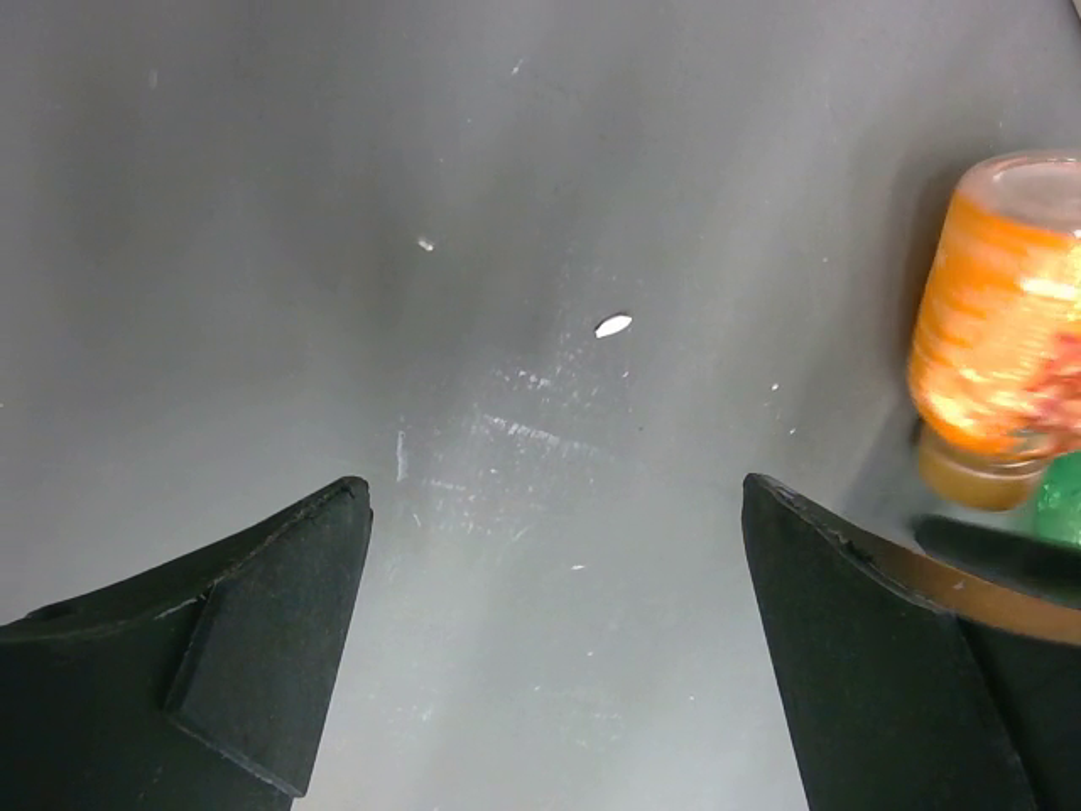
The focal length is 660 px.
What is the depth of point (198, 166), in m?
0.149
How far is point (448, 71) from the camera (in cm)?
16.0
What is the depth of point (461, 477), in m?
0.200
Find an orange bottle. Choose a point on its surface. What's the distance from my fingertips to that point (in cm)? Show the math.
Where the fingertips would meet: at (553, 491), depth ≈ 14.9 cm
Orange bottle: at (997, 342), depth ≈ 20.3 cm
Forward = object depth - fingertip depth = 20.3 - 14.9 = 5.4 cm
Right of the fingertips ≈ 13.9 cm
Down from the fingertips ≈ -3.9 cm
Distance = √(forward² + right² + down²) = √(5.4² + 13.9² + (-3.9)²) = 15.4 cm
